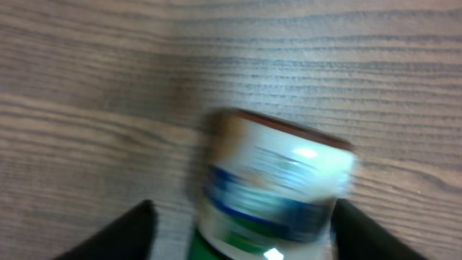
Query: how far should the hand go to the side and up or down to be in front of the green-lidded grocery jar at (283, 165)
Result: 21 millimeters to the right and 21 millimeters up
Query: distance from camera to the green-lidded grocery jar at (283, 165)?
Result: 90 millimeters
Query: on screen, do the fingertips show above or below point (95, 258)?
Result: above
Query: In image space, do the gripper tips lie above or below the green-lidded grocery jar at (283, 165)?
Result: below
